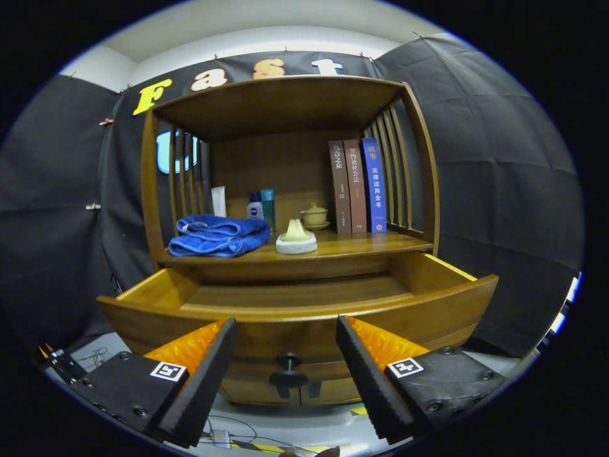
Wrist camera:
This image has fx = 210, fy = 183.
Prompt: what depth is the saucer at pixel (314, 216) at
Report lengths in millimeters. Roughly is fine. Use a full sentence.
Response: The depth of the saucer at pixel (314, 216) is 569mm.

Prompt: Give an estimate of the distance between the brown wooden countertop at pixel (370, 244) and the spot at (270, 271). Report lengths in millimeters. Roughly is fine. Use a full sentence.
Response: A string stretched from the brown wooden countertop at pixel (370, 244) to the spot at (270, 271) would measure 231mm.

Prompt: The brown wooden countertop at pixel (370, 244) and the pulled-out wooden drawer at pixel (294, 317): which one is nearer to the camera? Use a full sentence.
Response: The brown wooden countertop at pixel (370, 244) and the pulled-out wooden drawer at pixel (294, 317) differ in depth, and the closer of them is the pulled-out wooden drawer.

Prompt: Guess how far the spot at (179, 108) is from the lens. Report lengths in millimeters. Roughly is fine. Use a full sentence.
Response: The camera sees the spot at (179, 108) at a depth of 315mm.

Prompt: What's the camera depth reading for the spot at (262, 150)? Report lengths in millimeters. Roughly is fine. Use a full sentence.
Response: In camera coordinates, the spot at (262, 150) has a depth of 632mm.

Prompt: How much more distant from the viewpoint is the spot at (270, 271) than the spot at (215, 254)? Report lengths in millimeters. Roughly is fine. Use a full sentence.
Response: The additional distance from the camera to the spot at (270, 271), beyond the spot at (215, 254), is 109mm.

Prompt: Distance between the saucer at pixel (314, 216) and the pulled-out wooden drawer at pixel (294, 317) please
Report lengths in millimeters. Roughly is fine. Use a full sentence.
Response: Measured point to point, the saucer at pixel (314, 216) and the pulled-out wooden drawer at pixel (294, 317) are 430mm apart.

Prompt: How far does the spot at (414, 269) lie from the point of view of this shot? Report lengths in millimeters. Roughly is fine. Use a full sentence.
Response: The distance from the camera to the spot at (414, 269) comes out to 360mm.

